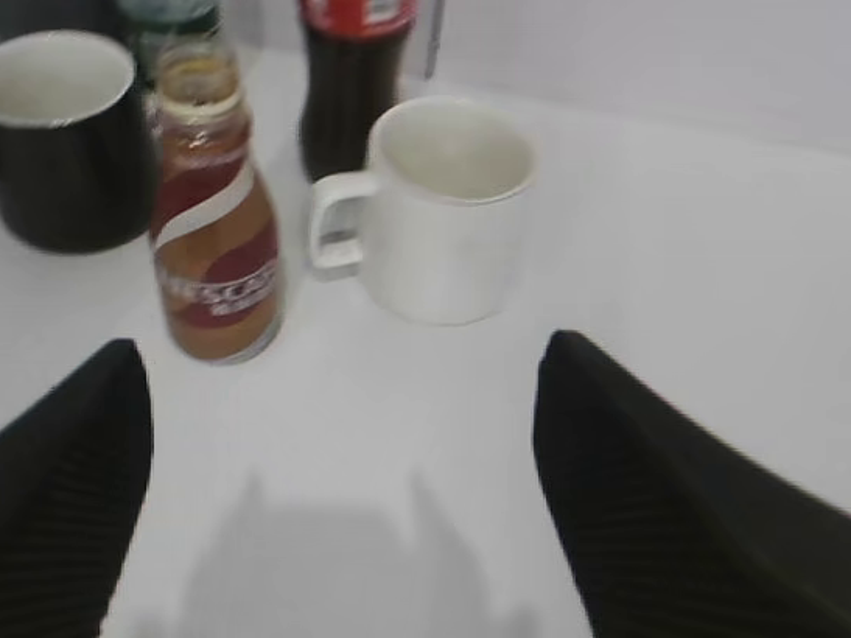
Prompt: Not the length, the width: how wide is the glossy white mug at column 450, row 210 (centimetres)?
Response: Just about 9.4 cm.

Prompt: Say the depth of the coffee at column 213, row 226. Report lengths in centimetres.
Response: Roughly 28.1 cm from the viewpoint.

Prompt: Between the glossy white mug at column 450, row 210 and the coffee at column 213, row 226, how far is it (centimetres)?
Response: Around 9.7 cm.

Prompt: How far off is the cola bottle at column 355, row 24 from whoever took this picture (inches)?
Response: It's roughly 13.9 in from the lens.

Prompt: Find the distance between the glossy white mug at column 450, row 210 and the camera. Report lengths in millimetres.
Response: Roughly 314 mm from the viewpoint.

